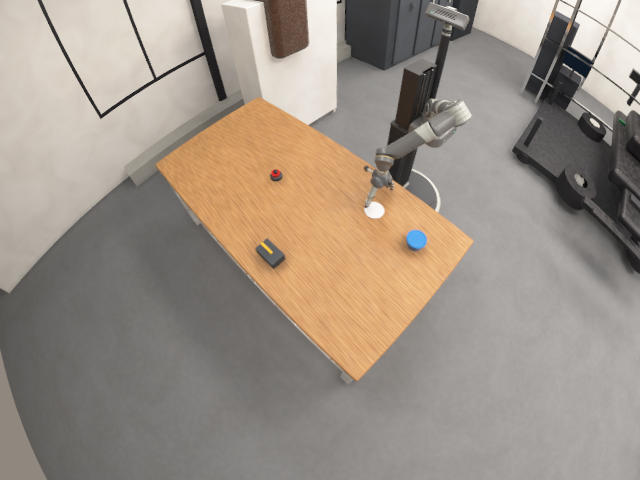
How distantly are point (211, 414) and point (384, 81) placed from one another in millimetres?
3944

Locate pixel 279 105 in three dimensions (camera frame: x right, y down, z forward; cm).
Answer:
(-35.7, -118.4, 250.1)

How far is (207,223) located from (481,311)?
1976 millimetres

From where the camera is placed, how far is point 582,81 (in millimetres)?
3522

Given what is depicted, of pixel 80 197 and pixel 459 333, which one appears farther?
pixel 80 197

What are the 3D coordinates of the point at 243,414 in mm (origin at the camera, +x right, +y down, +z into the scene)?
(-504, 1151, 1749)

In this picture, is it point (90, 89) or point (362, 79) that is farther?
point (362, 79)

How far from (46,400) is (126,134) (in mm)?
2675

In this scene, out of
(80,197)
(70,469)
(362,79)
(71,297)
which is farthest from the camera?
(362,79)

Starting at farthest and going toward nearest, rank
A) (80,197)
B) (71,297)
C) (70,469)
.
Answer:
(80,197)
(71,297)
(70,469)

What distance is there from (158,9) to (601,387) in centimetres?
504.0

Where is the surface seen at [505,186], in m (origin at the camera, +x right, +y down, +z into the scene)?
(1.824, -0.526, 2.597)

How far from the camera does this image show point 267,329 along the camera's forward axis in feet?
6.69

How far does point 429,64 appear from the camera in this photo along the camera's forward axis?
4.538 ft

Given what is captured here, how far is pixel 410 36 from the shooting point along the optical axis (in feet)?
11.14

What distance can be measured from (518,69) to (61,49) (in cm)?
610.8

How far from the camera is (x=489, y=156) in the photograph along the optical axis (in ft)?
9.17

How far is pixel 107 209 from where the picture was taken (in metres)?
2.64

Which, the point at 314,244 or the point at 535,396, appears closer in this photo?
the point at 314,244

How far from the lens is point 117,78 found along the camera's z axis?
2.07 metres

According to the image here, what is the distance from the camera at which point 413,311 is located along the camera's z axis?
132.6 centimetres

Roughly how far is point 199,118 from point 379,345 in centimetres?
290.7

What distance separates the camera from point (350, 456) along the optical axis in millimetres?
1597
